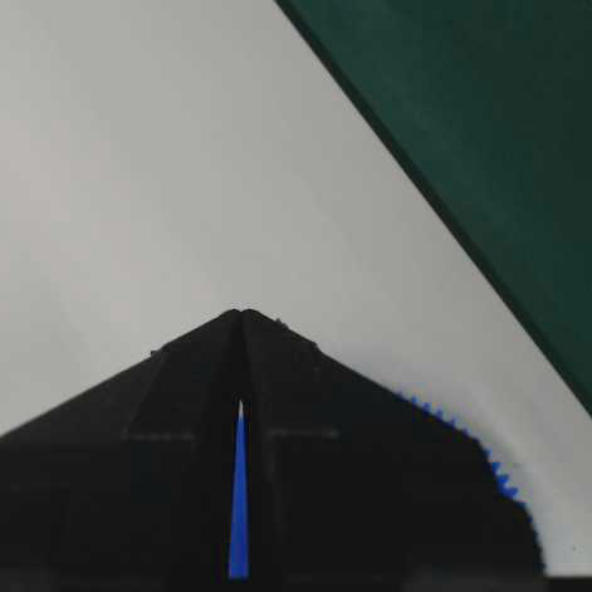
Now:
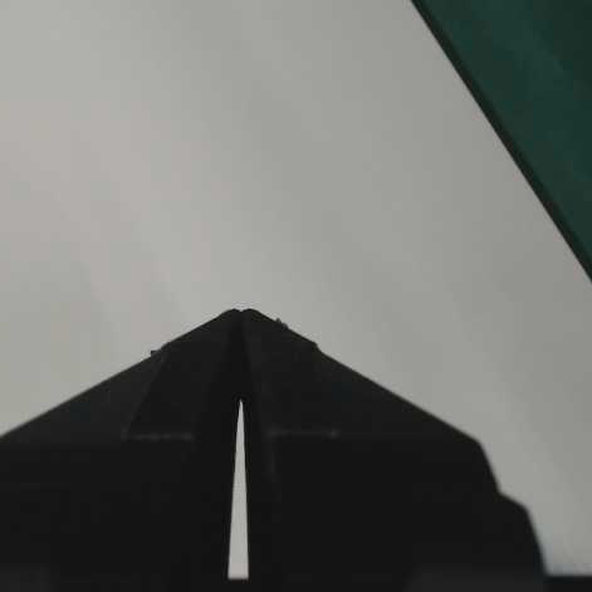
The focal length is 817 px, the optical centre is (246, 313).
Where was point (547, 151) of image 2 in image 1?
[381, 88]
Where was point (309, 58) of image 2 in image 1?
[153, 22]
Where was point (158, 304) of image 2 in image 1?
[24, 265]
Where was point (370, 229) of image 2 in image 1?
[220, 174]
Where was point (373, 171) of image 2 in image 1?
[220, 121]
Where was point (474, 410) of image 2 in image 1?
[329, 330]
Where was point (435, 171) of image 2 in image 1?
[278, 115]
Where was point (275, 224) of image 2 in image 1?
[131, 179]
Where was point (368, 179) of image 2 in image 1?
[216, 128]
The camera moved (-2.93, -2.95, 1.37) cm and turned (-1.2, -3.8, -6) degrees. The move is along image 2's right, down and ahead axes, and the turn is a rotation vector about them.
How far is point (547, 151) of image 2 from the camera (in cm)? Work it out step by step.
Same point in image 1: (381, 88)
Lens distortion: small
Corrected for the turn = (381, 88) rotated by (1.2, 3.8, 6) degrees = (463, 85)
Parallax in x = 463 - 547 = -84 px
Pixels from centre = 463 - 246 = 217 px
Depth = (focal length * move right - pixels from centre * move ahead) / parallax = (817 * (-2.93) - 217 * 1.37) / (-84) = (-2393.81 - 297.29) / (-84) = -2691.1 / (-84) = 32.0 cm
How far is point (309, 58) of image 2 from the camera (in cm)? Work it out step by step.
Same point in image 1: (153, 22)
Lens distortion: small
Corrected for the turn = (153, 22) rotated by (1.2, 3.8, 6) degrees = (239, -2)
Parallax in x = 239 - 309 = -70 px
Pixels from centre = 239 - 246 = -7 px
Depth = (focal length * move right - pixels from centre * move ahead) / parallax = (817 * (-2.93) - (-7) * 1.37) / (-70) = (-2393.81 - (-9.59)) / (-70) = -2384.22 / (-70) = 34.1 cm
